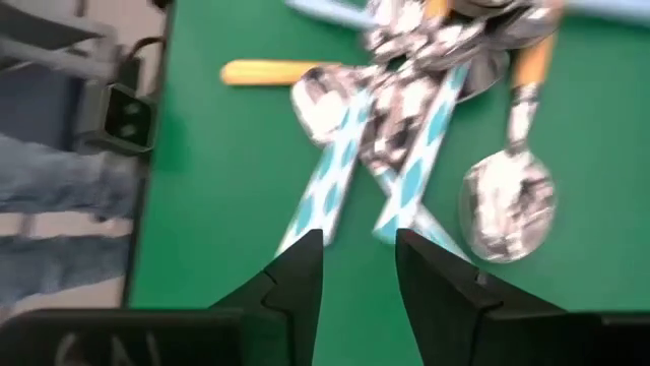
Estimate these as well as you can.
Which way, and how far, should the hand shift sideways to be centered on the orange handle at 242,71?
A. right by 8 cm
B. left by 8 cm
B
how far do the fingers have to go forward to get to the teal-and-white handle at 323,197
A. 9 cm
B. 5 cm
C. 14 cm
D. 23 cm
A
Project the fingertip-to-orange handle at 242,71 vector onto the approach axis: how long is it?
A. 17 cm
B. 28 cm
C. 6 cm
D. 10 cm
A
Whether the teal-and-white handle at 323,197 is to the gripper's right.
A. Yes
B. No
B
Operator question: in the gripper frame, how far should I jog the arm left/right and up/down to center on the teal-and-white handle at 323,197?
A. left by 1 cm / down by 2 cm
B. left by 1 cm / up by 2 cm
A
